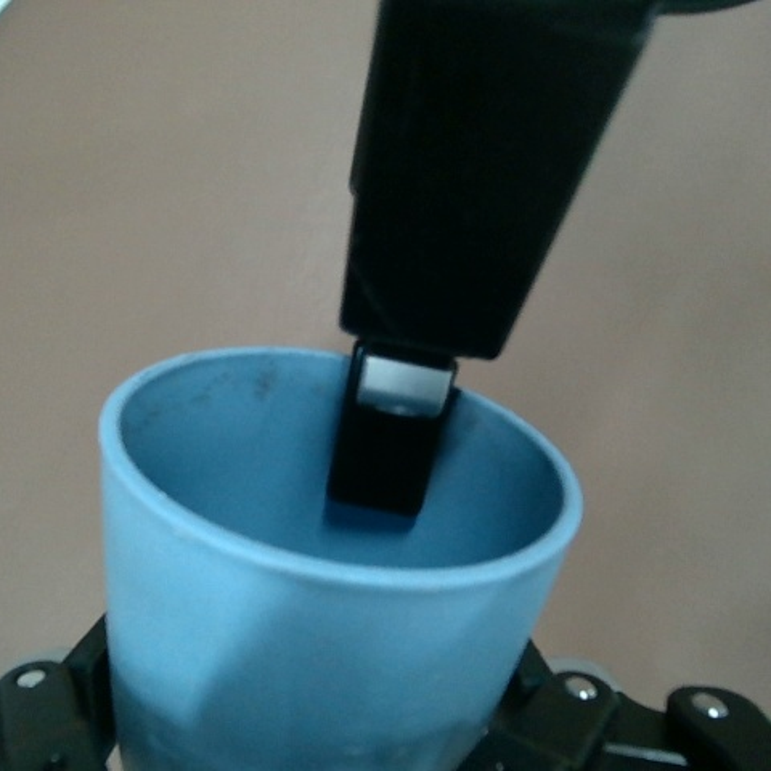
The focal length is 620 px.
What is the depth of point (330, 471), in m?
0.16
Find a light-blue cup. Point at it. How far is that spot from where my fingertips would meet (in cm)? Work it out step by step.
Where the fingertips would meet: pixel (312, 627), depth ≈ 16.4 cm
Light-blue cup: pixel (288, 635), depth ≈ 9.6 cm
Forward = object depth - fingertip depth = 9.6 - 16.4 = -6.8 cm
Right of the fingertips ≈ 0.0 cm
Down from the fingertips ≈ -2.5 cm
Total distance = sqrt(forward^2 + right^2 + down^2) = sqrt((-6.8)^2 + 0.0^2 + (-2.5)^2) = 7.2 cm
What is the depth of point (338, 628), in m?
0.10
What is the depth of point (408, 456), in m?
0.15
